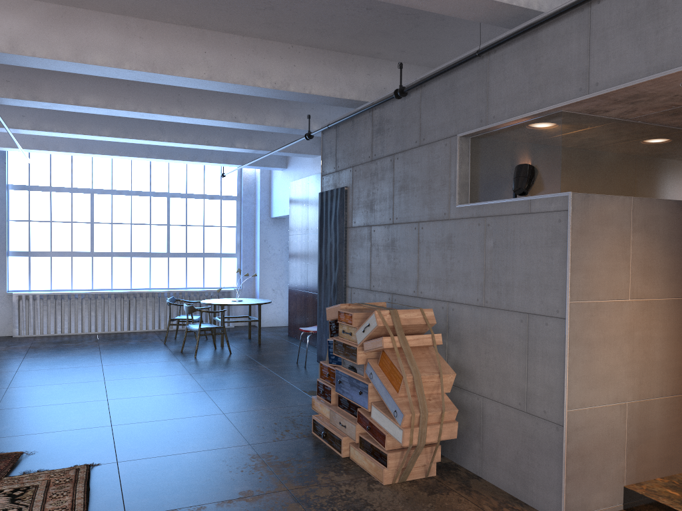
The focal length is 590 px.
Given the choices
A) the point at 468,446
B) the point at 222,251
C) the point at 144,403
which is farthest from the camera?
the point at 222,251

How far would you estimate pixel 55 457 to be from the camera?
16.1 feet

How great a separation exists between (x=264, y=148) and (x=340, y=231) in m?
3.78

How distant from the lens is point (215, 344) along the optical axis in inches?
410

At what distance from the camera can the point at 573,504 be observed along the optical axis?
3843mm

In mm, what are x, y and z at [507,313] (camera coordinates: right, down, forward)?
(1033, 326, 4300)

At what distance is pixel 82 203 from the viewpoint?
482 inches

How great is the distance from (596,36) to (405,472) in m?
3.25

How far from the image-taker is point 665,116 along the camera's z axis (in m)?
4.11

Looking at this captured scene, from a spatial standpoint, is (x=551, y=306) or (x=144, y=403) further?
(x=144, y=403)

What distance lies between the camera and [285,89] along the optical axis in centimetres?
631

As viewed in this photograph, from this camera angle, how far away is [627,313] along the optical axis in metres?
4.00

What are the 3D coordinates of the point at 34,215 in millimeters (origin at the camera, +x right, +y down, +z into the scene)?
(-6681, -1057, 11872)

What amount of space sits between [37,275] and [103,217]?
67.7 inches

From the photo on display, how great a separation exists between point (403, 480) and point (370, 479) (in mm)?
252

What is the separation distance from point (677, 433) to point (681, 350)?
0.60 meters

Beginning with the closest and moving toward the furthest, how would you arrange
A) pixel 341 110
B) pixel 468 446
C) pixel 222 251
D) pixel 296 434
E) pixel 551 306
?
pixel 551 306 < pixel 468 446 < pixel 296 434 < pixel 341 110 < pixel 222 251

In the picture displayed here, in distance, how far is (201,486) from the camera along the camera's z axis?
4.35 metres

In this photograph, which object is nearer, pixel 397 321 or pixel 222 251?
pixel 397 321

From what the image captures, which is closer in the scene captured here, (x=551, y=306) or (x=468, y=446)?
(x=551, y=306)

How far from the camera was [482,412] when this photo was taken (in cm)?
457

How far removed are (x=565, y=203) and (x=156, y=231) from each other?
10832mm

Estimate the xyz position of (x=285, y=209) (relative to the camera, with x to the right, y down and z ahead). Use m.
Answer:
(-1.70, -1.25, 12.44)
